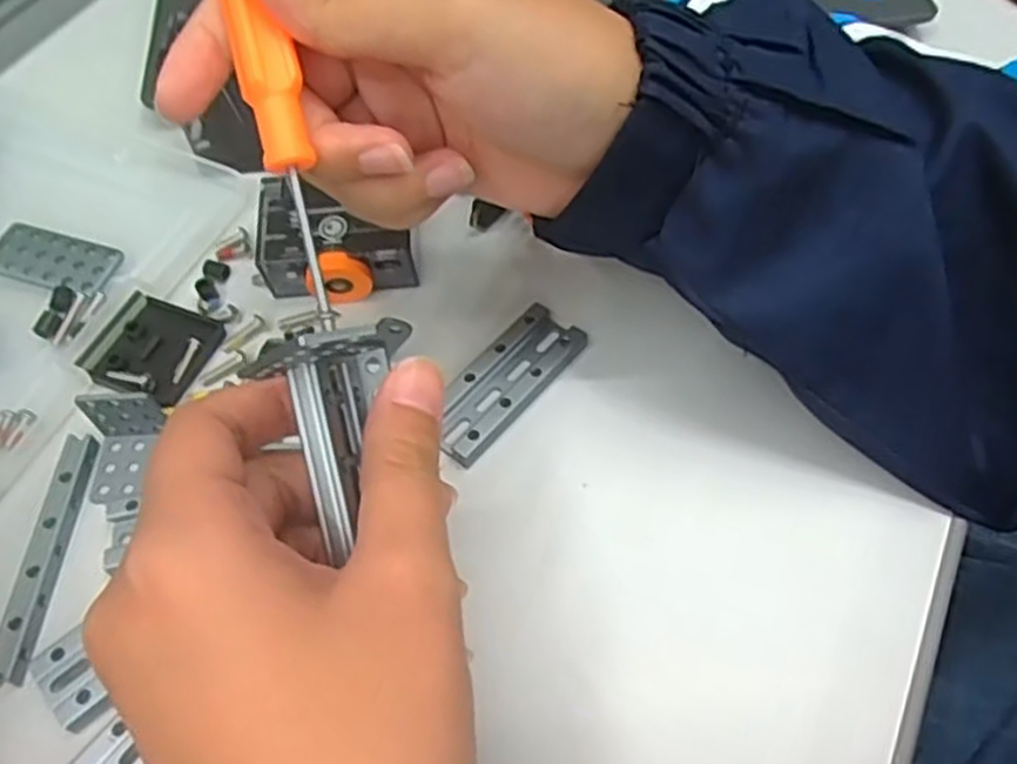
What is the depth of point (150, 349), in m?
0.30
